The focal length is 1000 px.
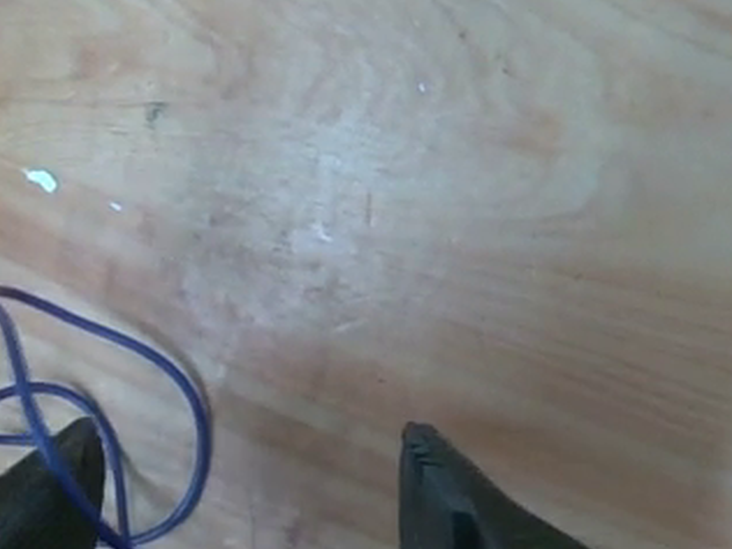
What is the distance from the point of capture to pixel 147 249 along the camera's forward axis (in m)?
0.17

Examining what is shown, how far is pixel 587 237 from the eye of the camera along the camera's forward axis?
14.8cm

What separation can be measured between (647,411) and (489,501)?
47 millimetres

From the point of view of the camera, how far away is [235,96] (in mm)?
162

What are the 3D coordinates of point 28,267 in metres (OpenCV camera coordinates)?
(-0.061, -0.001, 0.177)

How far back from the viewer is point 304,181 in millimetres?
160

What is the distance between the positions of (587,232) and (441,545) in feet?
0.22

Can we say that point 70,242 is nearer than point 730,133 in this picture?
No

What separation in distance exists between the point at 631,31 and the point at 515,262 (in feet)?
0.12

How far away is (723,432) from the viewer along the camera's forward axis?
14.6cm

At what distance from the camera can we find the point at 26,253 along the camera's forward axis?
0.18 m

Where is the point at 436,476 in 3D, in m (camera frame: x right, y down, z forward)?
(0.008, 0.024, 0.119)

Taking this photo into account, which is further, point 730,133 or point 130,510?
point 130,510

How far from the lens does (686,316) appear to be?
0.477 ft

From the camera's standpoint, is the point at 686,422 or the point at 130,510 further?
the point at 130,510

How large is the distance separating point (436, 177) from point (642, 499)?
2.25 inches

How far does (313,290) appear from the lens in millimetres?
162

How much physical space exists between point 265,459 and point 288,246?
0.120 feet

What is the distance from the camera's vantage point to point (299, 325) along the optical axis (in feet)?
0.54

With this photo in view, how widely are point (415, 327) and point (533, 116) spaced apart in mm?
37

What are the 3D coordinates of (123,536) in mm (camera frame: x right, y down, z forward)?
(-41, 44, 163)
